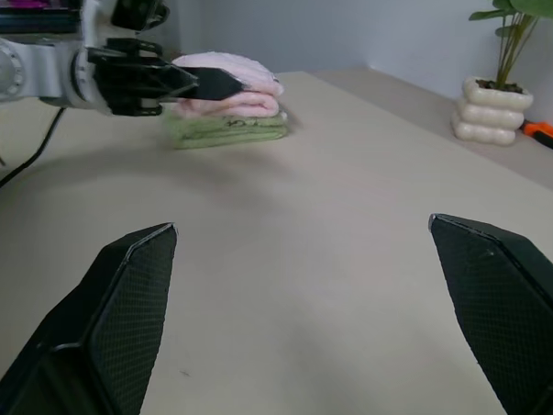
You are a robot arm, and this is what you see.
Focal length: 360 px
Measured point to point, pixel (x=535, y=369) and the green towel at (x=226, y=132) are 45.9 centimetres apart.
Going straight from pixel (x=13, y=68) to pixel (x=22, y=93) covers 2.3 centimetres.
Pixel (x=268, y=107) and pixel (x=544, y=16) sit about 34.7 centimetres from each other.
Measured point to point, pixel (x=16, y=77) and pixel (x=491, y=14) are 58.4 centimetres apart.
